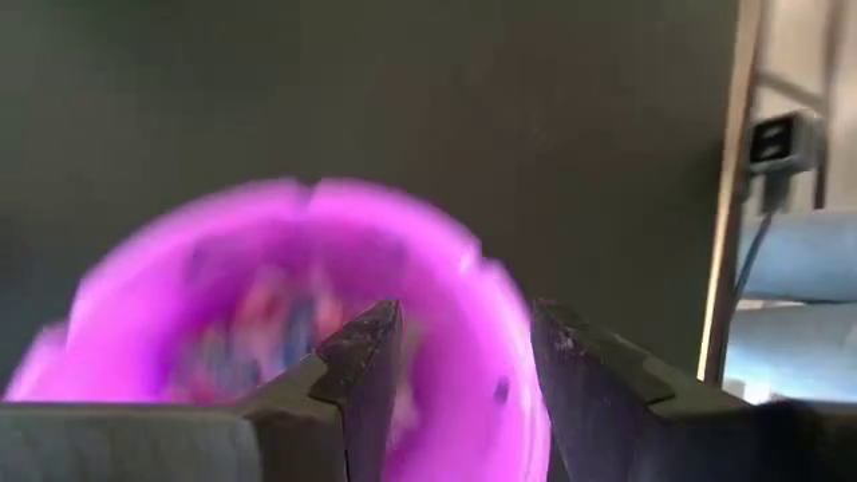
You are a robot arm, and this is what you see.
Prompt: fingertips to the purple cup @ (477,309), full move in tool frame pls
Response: 1.0 cm to the right; 3.9 cm down; 7.7 cm forward

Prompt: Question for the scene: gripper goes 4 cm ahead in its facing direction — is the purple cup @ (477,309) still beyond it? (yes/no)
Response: yes

